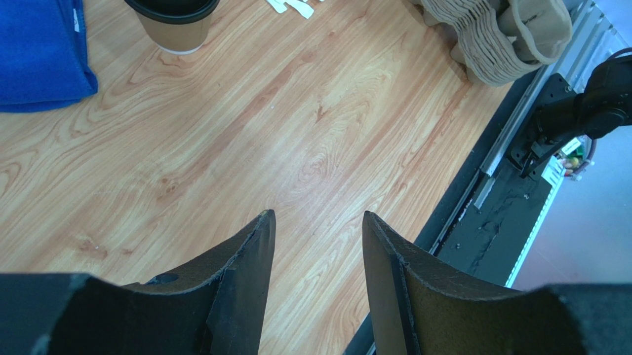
Query: How far in front of the end effector tip, along its axis, is the blue cloth @ (47, 75), in meters?
Result: 0.169 m
Query: In this picture, how far from the camera is the lid @ (176, 15), in meters?
Result: 0.269 m
Query: For the next grasp on the lid @ (176, 15), shift left or shift right?
Result: left
Query: Operator question: is the blue cloth @ (47, 75) to the gripper's left in this view? (yes/no)
Result: yes
